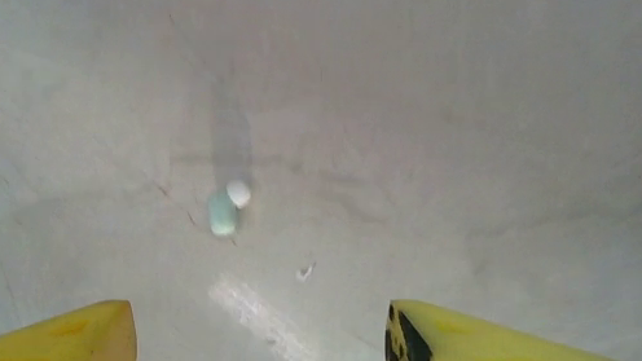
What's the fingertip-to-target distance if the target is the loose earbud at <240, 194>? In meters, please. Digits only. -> 0.157
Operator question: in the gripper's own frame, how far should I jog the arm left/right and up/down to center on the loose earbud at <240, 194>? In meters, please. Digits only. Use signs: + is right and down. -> (-0.008, 0.064)
